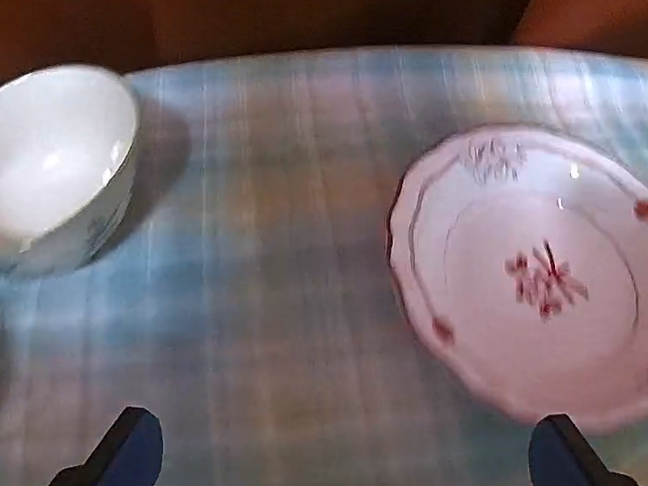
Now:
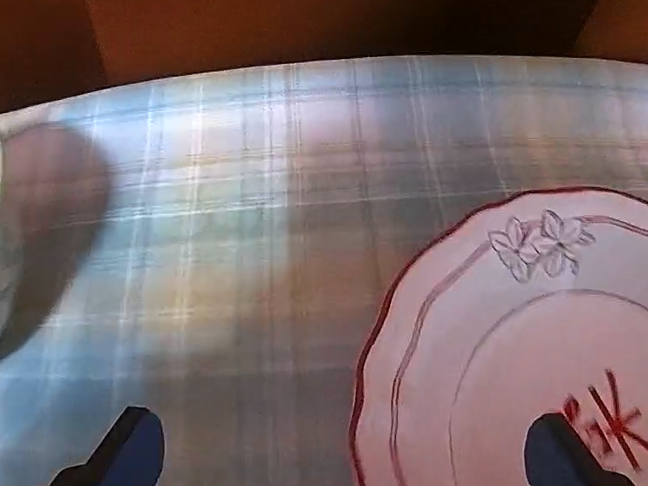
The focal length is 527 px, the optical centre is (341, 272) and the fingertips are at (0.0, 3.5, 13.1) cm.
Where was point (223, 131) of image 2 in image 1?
[263, 96]
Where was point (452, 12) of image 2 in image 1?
[422, 11]
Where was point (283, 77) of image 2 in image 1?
[304, 60]
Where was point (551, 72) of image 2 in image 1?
[494, 58]
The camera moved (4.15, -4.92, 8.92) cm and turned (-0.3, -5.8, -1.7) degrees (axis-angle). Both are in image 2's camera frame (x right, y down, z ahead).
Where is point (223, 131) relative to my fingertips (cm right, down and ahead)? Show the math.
Same point in image 1: (263, 96)
Lens distortion: small
With the camera's turn undone = (263, 96) rotated by (0.3, 5.8, 1.7) degrees = (322, 93)
Shift in x = 322 - 223 = 99 px
Pixels from centre = 322 - 341 = -19 px
Depth = (focal length × move right - pixels from centre × move ahead) / shift = (527 × 4.15 - (-19) × 8.92) / 99 = (2187.05 - (-169.48)) / 99 = 2356.53 / 99 = 23.8 cm
Right of the camera ≈ -5.6 cm
Down from the camera ≈ -6.7 cm
Offset = (right, down, depth) - fingertips = (-5.6, -6.7, 23.8) - (0.0, 3.5, 13.1) = (-5.6, -10.2, 10.7) cm
Between the fingers? no
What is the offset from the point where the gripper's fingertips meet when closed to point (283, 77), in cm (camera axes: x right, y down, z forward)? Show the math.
Same point in image 1: (304, 60)
Lens distortion: small
With the camera's turn undone = (304, 60) rotated by (0.3, 5.8, 1.7) degrees = (364, 57)
Shift in x = 364 - 283 = 81 px
Pixels from centre = 364 - 341 = 23 px
Depth = (focal length × move right - pixels from centre × move ahead) / shift = (527 × 4.15 - 23 × 8.92) / 81 = (2187.05 - 205.16) / 81 = 1981.89 / 81 = 24.5 cm
Right of the camera ≈ -2.8 cm
Down from the camera ≈ -9.5 cm
Offset = (right, down, depth) - fingertips = (-2.8, -9.5, 24.5) - (0.0, 3.5, 13.1) = (-2.8, -13.0, 11.4) cm
Between the fingers? no
